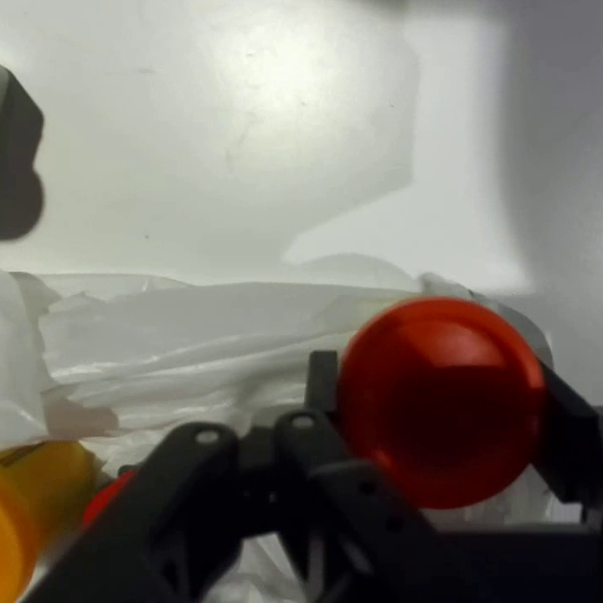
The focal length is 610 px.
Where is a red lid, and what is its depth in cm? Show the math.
Location: (442, 383)
Opposite edges: (362, 329), (523, 467)
Apparent size = sqrt((523 - 362)^2 + (467 - 329)^2) = 212 px
Real size ≈ 5.1 cm
Distance from the camera = focal length * real size / apparent size = 610 * 5.1 / 212 = 14.7 cm
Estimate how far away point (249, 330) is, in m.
0.201
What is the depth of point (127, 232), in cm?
21.6
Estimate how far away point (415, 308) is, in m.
0.152
